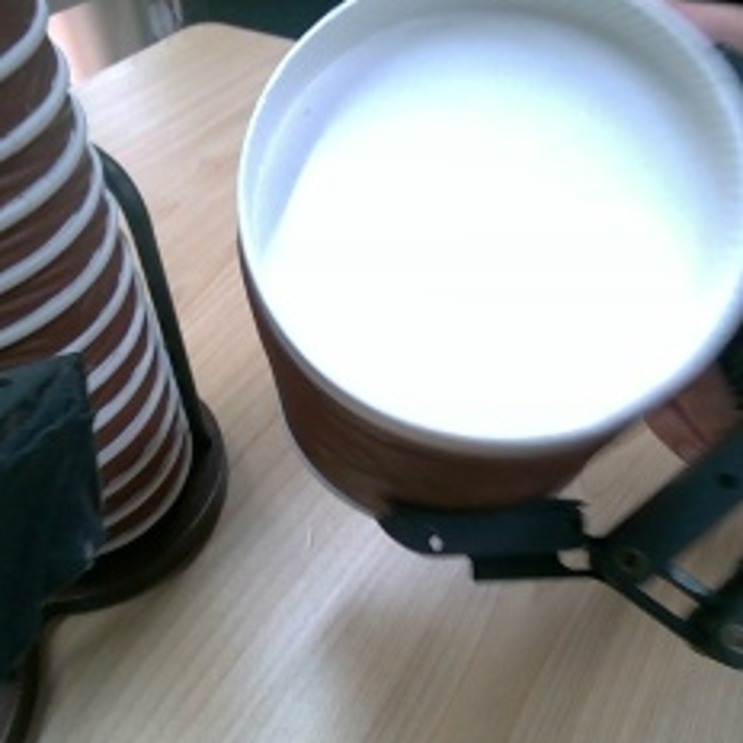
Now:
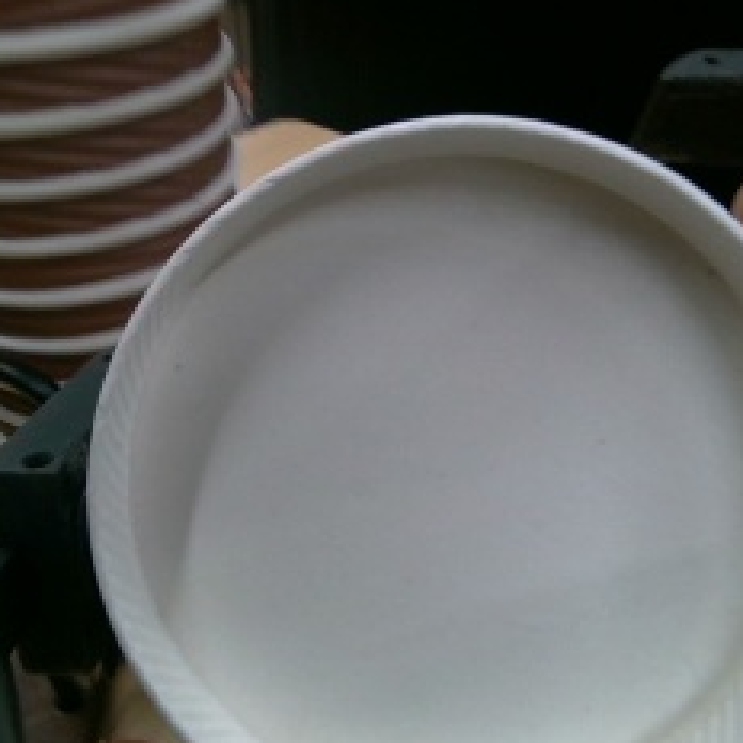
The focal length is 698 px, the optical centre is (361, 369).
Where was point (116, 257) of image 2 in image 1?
out of view
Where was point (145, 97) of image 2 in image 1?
out of view
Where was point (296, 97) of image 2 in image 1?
out of view
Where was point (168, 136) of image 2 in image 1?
out of view
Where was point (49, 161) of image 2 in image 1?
out of view
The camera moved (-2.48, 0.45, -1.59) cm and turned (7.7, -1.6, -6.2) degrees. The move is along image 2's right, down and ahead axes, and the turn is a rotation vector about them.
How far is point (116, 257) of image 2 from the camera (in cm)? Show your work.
Same point in image 1: out of view, so can't triangulate
Depth: about 16.0 cm
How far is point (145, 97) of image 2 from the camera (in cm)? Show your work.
Same point in image 1: out of view, so can't triangulate
Depth: about 14.4 cm
